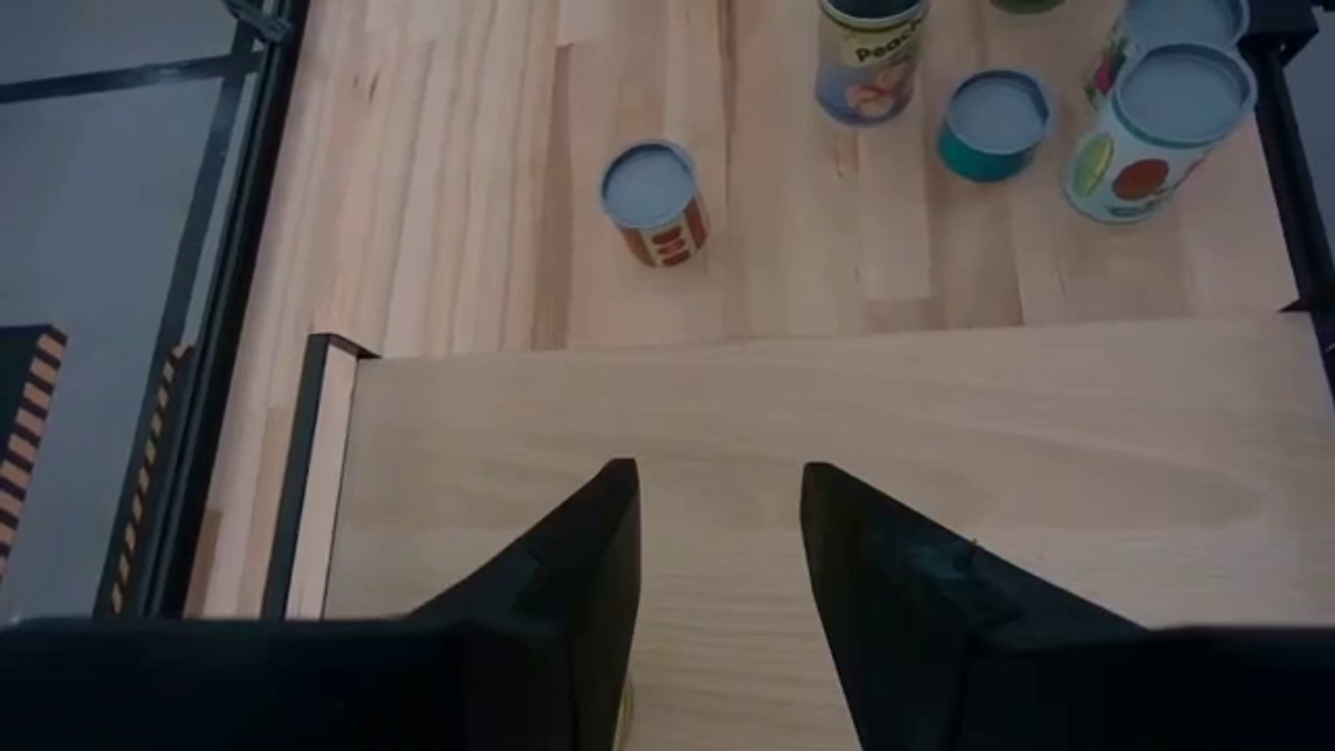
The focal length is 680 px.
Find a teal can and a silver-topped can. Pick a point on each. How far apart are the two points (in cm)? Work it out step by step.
Teal can: at (998, 111), depth ~ 42.6 cm
Silver-topped can: at (1206, 30), depth ~ 38.7 cm
Difference across the image ~ 10.7 cm
Depth difference = 42.6 - 38.7 = 3.9 cm
Total distance = sqrt(difference across the image**2 + depth difference**2) = sqrt(10.7**2 + 3.9**2) = 11.4 cm
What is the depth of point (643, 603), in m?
0.273
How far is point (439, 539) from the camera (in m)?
0.297
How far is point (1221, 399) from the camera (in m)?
0.252
